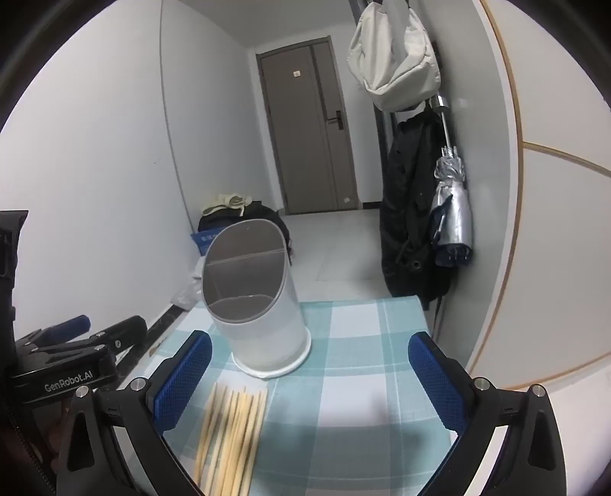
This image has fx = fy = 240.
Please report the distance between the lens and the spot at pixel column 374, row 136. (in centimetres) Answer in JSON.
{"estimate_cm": 208}
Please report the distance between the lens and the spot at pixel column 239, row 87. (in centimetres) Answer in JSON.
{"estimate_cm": 174}
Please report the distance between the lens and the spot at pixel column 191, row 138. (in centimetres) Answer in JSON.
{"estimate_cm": 127}
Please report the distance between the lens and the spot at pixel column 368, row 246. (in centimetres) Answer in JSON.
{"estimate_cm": 160}
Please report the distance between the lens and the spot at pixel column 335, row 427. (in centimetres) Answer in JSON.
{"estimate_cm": 20}
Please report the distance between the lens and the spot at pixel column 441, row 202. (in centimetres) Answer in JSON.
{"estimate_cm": 36}
